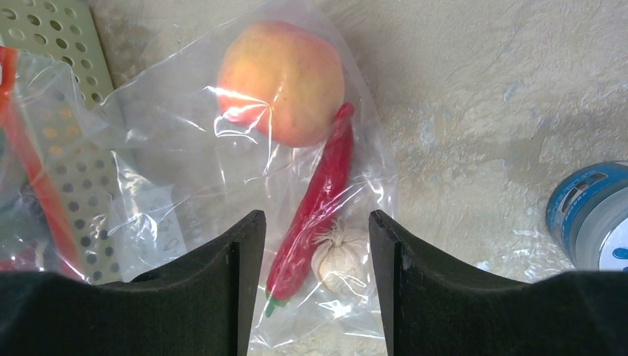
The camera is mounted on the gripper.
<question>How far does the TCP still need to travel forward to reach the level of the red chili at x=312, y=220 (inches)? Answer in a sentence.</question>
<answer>In the pointing direction, the distance still to close between the jaws and the red chili at x=312, y=220 is 1.3in.</answer>
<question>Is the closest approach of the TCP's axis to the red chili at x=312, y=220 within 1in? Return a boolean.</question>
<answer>False</answer>
